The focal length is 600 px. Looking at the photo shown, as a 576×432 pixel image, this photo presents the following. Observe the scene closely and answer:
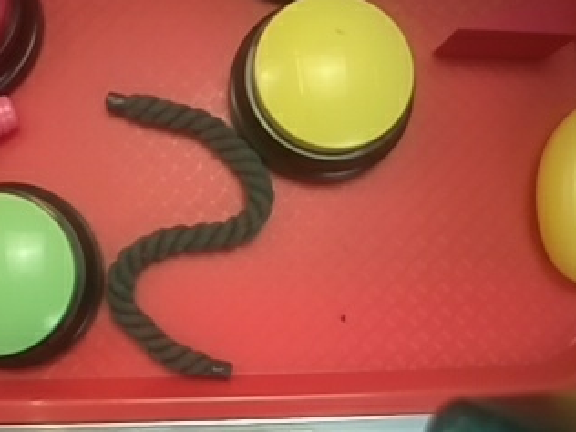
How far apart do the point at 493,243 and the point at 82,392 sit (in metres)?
0.213

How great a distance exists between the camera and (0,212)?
0.251 metres

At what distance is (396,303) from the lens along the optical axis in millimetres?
301

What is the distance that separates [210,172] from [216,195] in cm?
1.2

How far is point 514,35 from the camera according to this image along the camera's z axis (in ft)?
1.000

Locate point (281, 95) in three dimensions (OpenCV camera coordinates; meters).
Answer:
(-0.003, -0.053, 0.274)

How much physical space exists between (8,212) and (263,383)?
0.141 m

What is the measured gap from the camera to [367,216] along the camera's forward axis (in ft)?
0.998

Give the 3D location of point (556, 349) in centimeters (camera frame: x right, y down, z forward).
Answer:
(13.4, 6.6, 31.1)

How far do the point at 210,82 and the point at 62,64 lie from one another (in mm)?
74

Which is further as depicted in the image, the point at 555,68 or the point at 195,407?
the point at 555,68

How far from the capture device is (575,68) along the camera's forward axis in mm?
335

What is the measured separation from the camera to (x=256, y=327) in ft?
0.943

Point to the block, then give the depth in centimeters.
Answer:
[509,30], 30.1 centimeters

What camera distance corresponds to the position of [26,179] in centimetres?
28.2

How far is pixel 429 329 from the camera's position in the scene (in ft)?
0.989
